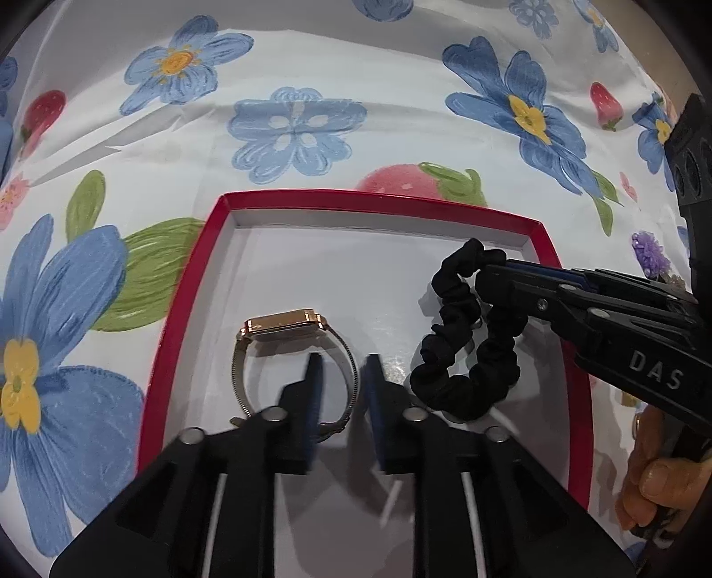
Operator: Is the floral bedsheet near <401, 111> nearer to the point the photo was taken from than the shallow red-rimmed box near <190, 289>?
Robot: No.
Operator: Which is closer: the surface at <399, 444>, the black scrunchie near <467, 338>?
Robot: The surface at <399, 444> is nearer.
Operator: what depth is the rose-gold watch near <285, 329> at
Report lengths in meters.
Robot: 0.116 m or so.
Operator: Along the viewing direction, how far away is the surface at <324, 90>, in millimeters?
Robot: About 196 mm from the camera.
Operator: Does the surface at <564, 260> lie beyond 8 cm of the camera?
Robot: Yes.
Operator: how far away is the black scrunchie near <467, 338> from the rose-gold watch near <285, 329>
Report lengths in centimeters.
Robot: roughly 8.5 cm
